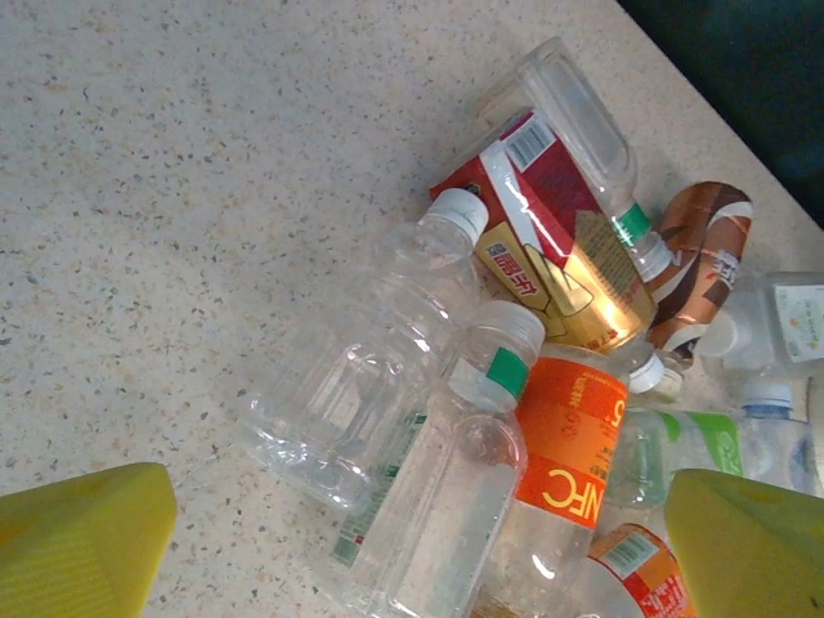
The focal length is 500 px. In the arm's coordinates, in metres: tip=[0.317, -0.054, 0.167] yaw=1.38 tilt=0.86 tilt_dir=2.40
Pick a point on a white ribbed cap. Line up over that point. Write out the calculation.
White ribbed cap: at (458, 206)
Going straight down, the gripper lands at: (239, 452)
Error right in the picture ~ 0.089 m
Error up in the picture ~ 0.121 m
Picture right, in the arm's axes = (cos(yaw), sin(yaw)) = (cos(1.38), sin(1.38)) = (0.190, 0.982)
Picture up, in the arm's axes = (-sin(yaw), cos(yaw)) = (-0.982, 0.190)
Move = error right * picture right + error up * picture up = 0.089 * (0.190, 0.982) + 0.121 * (-0.982, 0.190) = (-0.102, 0.110) m
Target = tip + move = (0.317, -0.054) + (-0.102, 0.110) = (0.215, 0.056) m
Length of the move = sqrt((-0.102)**2 + 0.110**2) = 0.150 m
Lined up before the move (within 0.02 m)? 0.150 >= 0.02, so no
